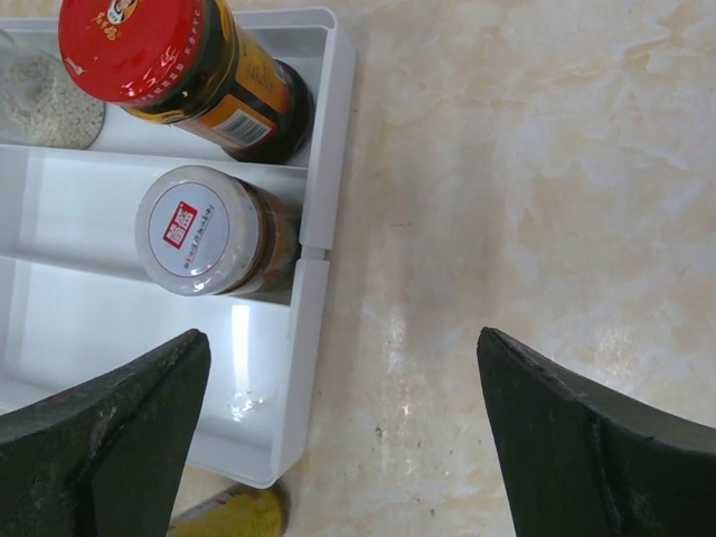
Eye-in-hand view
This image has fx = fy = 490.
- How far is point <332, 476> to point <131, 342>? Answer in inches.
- 6.9 in.
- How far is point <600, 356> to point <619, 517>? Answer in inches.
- 8.5 in.
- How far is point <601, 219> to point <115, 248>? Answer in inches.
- 12.8 in.
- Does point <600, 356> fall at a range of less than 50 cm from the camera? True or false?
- True.
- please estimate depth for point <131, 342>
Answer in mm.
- 351 mm.
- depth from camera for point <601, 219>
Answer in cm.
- 26.6 cm.
